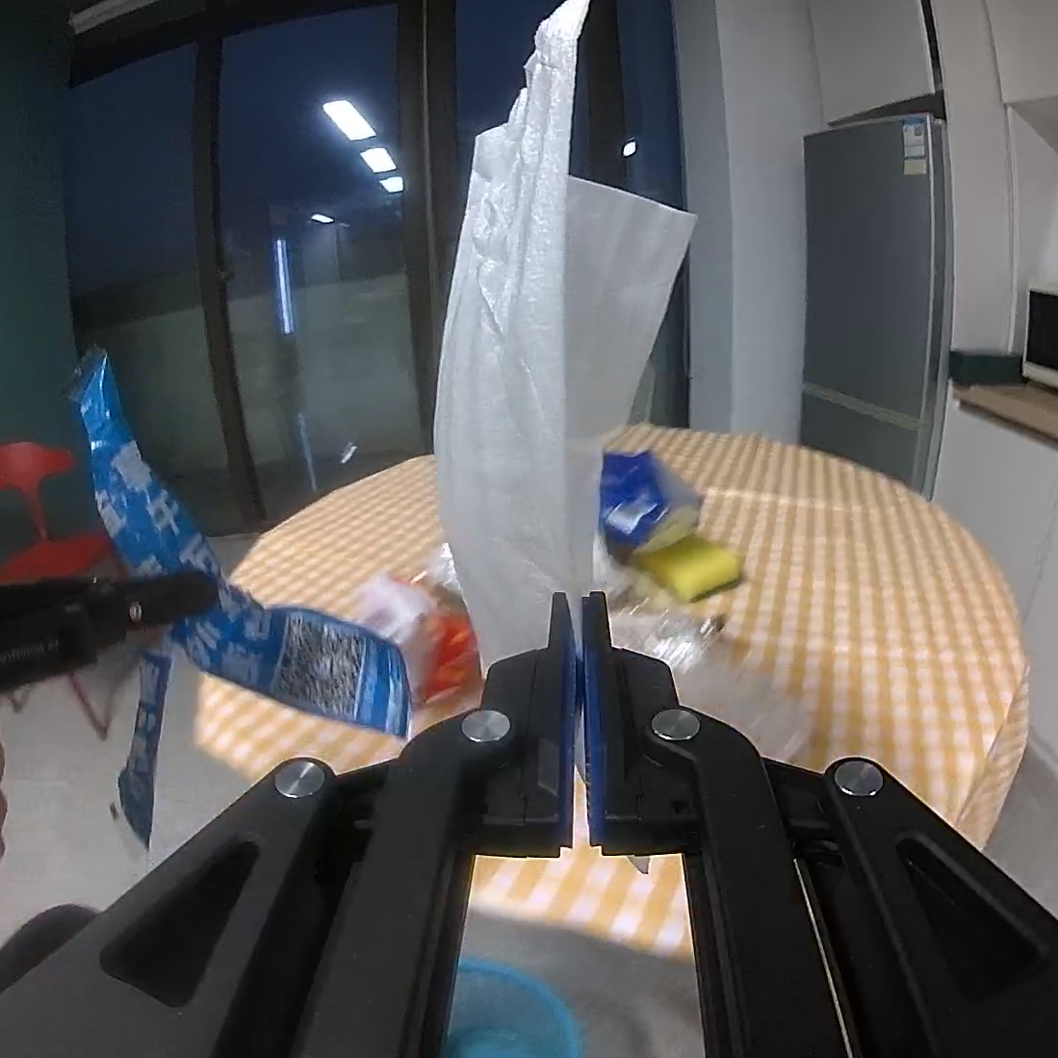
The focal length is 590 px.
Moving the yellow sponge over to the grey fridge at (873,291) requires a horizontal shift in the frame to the right.
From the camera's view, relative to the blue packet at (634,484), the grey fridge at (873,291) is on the right.
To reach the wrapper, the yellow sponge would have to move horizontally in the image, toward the left.
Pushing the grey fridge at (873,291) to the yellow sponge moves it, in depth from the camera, closer
